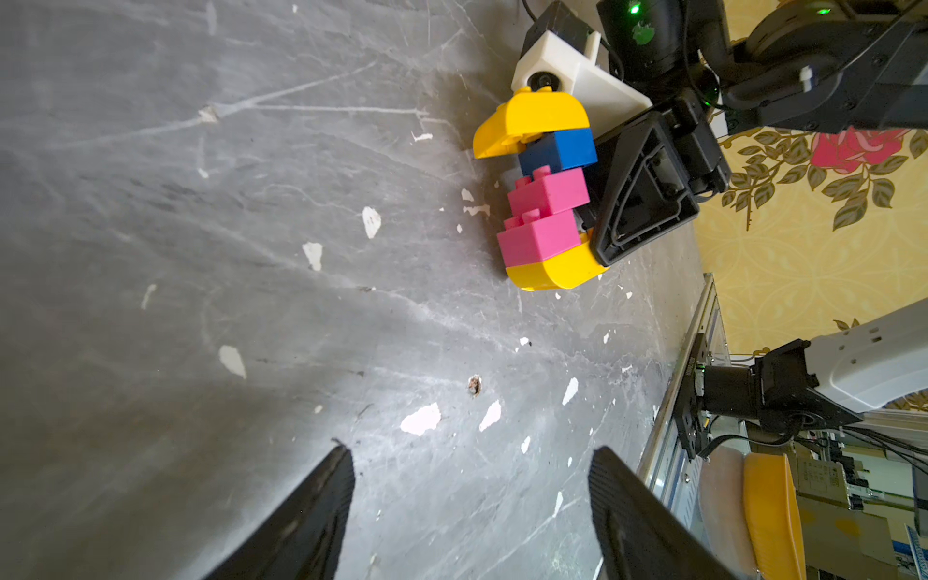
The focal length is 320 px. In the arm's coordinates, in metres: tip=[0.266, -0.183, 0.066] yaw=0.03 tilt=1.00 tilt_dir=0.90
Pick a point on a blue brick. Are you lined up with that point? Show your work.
Blue brick: at (559, 150)
Spot straight below the gripper: (371, 434)
Error right in the image ≈ 0.069 m
Error up in the image ≈ 0.128 m
Image right, in the arm's axes = (cos(yaw), sin(yaw)) = (cos(0.03), sin(0.03)) = (1.000, 0.030)
Image up, in the arm's axes = (-sin(yaw), cos(yaw)) = (-0.030, 1.000)
Move = error right · image right + error up · image up = 0.069 · (1.000, 0.030) + 0.128 · (-0.030, 1.000) = (0.065, 0.130) m
Goal = tip + move = (0.266, -0.183) + (0.065, 0.130) = (0.331, -0.053) m
Length of the move = √(0.065² + 0.130²) = 0.145 m
Lined up (within 0.02 m)? 0.145 ≥ 0.02, so no
